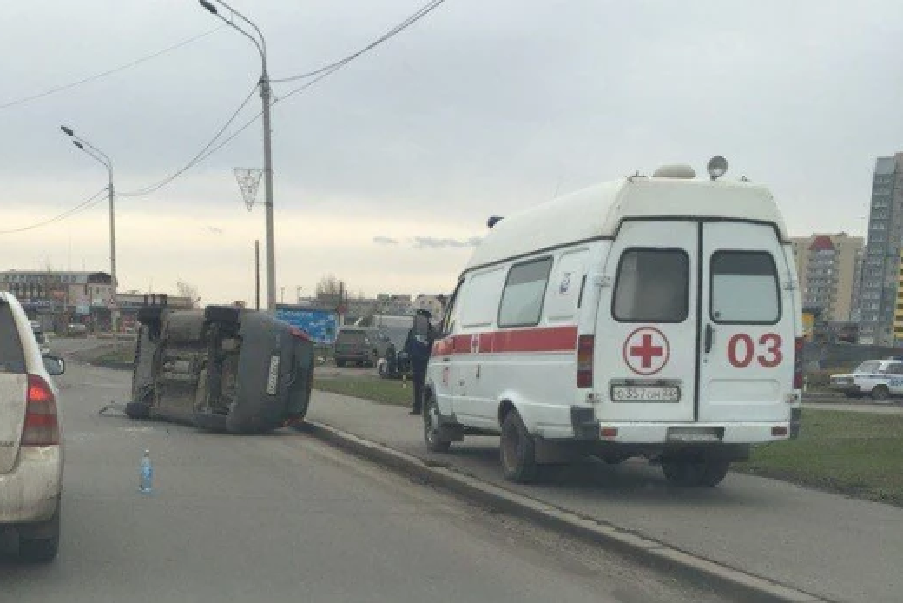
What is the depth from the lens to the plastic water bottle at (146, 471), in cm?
894.5
